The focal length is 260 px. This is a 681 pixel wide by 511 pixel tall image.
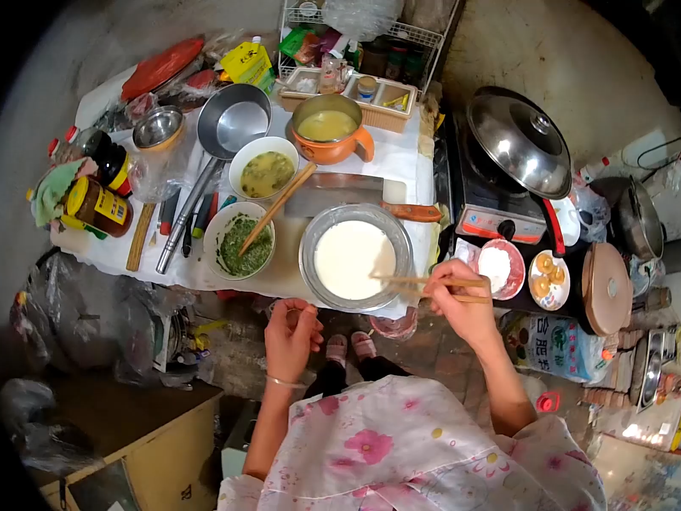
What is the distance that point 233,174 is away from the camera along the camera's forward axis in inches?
18.17

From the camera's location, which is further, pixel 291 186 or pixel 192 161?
pixel 192 161

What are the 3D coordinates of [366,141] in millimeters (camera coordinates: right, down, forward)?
(45, -221, 469)

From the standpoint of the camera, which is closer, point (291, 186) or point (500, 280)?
point (291, 186)

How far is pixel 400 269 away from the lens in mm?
439

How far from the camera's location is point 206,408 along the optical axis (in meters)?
1.013

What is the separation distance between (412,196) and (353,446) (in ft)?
1.513

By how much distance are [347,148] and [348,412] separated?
46.2 cm

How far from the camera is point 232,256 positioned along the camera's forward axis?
457mm

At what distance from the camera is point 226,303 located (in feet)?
4.121

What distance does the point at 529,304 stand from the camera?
585mm

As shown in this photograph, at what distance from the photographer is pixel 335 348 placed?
121.0cm

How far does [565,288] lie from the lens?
1.870 feet

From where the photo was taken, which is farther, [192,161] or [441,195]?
[441,195]

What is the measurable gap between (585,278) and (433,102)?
2.276 feet

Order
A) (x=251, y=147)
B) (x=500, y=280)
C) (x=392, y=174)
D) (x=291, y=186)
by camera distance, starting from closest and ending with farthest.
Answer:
(x=291, y=186)
(x=251, y=147)
(x=392, y=174)
(x=500, y=280)

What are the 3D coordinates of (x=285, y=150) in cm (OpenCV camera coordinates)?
(-10.9, -19.9, 46.3)

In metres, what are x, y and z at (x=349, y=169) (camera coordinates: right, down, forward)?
(0.017, -0.180, 0.529)

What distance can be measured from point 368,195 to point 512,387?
42.5 cm

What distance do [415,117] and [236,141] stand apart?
0.430 metres

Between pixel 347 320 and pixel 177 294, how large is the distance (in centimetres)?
80.5

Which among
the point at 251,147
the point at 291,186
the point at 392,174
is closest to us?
the point at 291,186

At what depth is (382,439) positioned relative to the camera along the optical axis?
0.857 ft
